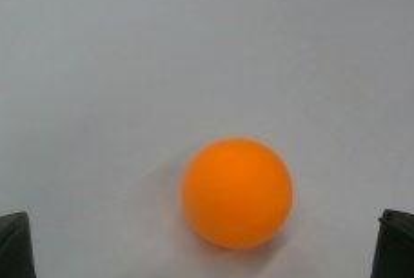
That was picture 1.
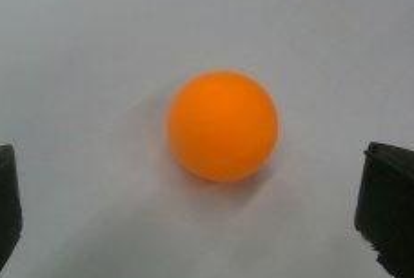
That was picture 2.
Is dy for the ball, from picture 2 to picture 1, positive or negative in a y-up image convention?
negative
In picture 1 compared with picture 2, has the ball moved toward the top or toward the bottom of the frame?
toward the bottom
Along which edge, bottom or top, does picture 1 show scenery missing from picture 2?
top
